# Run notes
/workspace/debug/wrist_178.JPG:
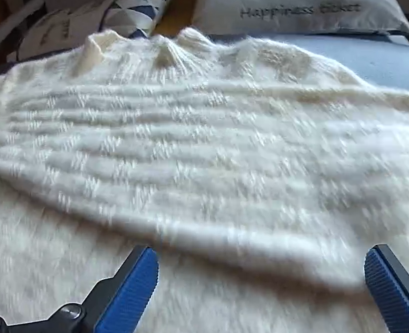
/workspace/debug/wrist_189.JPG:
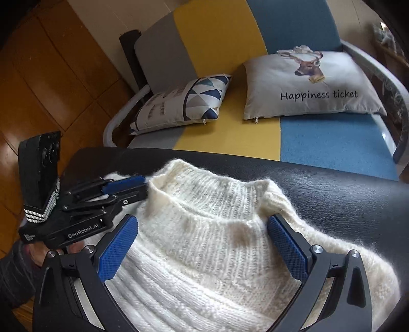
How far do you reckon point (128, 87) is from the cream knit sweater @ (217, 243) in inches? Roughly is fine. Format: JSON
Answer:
{"result_in": 66}
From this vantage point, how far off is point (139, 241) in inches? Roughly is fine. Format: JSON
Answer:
{"result_in": 6}
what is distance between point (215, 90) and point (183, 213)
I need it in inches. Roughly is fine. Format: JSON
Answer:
{"result_in": 23}
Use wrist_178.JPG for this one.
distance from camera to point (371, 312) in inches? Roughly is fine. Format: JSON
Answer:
{"result_in": 4}
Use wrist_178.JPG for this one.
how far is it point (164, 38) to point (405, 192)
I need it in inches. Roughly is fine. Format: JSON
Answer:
{"result_in": 11}
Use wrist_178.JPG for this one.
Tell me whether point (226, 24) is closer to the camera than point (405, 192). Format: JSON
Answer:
{"result": false}
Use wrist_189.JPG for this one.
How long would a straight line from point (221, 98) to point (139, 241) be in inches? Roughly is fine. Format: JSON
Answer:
{"result_in": 24}
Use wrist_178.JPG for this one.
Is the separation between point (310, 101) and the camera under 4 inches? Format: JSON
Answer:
{"result": false}
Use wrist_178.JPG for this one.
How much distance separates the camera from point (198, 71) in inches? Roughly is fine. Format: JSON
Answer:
{"result_in": 10}
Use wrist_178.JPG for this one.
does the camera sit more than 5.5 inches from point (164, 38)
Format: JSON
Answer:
{"result": true}
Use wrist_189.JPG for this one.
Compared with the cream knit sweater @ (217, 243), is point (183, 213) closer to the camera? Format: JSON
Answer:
{"result": false}
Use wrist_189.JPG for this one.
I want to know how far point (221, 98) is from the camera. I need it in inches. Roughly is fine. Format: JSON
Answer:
{"result_in": 23}
